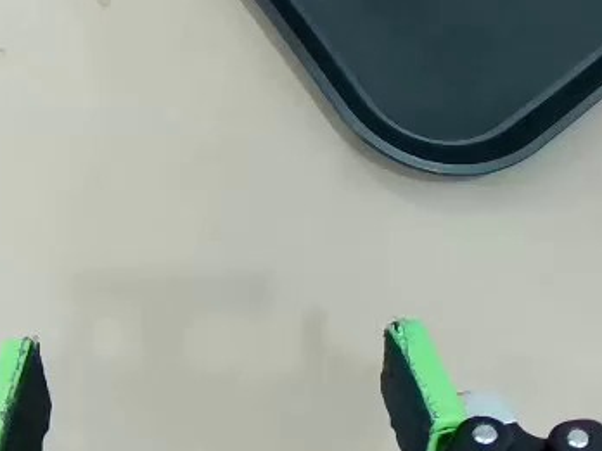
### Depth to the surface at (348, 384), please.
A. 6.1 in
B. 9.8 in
B

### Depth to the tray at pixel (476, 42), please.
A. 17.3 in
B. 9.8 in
B

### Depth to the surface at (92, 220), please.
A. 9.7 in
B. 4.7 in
A

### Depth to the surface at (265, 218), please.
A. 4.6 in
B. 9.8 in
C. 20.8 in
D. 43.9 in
B

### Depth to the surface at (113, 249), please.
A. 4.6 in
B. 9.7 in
B

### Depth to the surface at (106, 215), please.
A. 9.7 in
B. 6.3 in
A

